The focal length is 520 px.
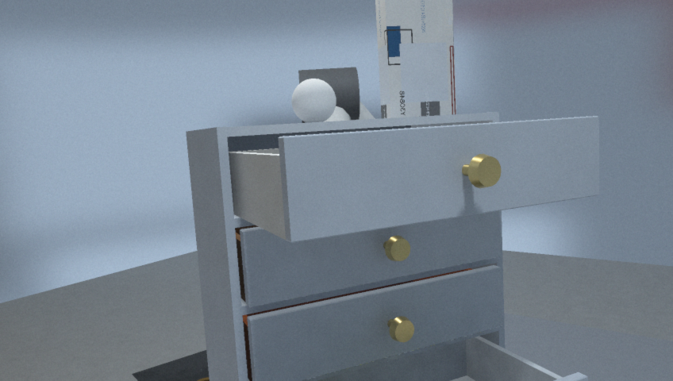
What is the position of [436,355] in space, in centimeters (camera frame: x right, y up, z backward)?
(13.1, -21.8, -68.9)

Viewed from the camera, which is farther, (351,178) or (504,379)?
(504,379)

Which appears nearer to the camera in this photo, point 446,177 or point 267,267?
point 446,177

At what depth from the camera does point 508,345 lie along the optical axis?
1.035m

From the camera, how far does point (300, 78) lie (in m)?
1.048

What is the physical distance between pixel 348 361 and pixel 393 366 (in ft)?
0.393

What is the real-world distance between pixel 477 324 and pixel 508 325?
21.94 inches

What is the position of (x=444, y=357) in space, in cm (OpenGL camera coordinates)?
(14.4, -22.2, -69.5)

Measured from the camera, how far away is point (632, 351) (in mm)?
978

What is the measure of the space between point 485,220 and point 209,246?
0.325 metres

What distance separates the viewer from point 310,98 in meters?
0.639

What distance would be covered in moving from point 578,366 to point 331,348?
0.595 meters

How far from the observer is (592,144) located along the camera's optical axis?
49.7cm

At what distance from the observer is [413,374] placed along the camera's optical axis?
2.219ft

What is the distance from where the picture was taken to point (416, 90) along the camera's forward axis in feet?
2.108

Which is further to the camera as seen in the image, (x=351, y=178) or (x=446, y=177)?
(x=446, y=177)

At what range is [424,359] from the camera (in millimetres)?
682

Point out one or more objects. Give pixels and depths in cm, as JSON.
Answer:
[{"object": "ball", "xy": [313, 101], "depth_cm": 63.9}]
